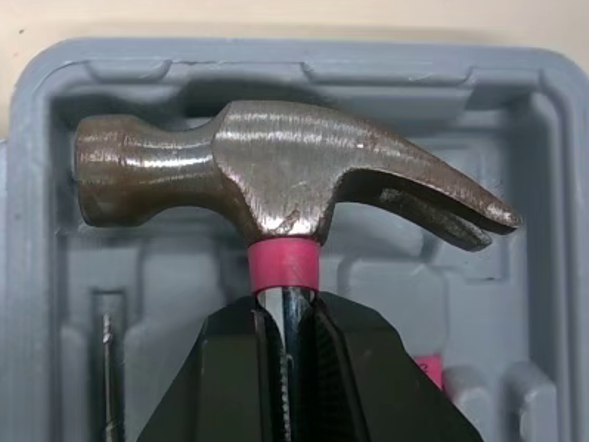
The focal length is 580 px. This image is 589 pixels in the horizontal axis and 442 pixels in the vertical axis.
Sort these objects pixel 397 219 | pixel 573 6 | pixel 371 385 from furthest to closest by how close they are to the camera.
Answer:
pixel 573 6 > pixel 397 219 > pixel 371 385

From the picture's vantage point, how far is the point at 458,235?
4.21 inches

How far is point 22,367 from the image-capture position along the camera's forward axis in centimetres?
10.7

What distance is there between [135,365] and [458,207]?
0.224 ft

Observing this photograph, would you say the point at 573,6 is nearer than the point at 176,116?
No

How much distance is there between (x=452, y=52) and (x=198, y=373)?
0.089 m

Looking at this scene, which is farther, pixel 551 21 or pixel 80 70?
pixel 551 21

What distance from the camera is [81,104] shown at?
116 millimetres

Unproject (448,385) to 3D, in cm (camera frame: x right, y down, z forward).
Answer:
(3.2, 3.5, 12.4)

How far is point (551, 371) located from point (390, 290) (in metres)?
0.039

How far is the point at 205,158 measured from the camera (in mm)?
98

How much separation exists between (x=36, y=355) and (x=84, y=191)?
36 millimetres

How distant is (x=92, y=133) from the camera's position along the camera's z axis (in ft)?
0.321

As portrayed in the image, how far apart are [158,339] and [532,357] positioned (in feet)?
0.265

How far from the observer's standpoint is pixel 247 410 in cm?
6.5

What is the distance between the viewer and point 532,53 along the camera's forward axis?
127mm

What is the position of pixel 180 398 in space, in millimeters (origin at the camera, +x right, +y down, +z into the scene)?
(-14, 22, 71)

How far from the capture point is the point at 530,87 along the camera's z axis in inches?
5.04

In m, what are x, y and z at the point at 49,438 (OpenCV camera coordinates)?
(-0.048, 0.043, 0.107)

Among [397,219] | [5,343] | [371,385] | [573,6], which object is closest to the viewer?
[371,385]

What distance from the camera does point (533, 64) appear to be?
0.127 m

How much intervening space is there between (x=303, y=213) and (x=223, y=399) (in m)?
0.038

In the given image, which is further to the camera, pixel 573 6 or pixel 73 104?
pixel 573 6
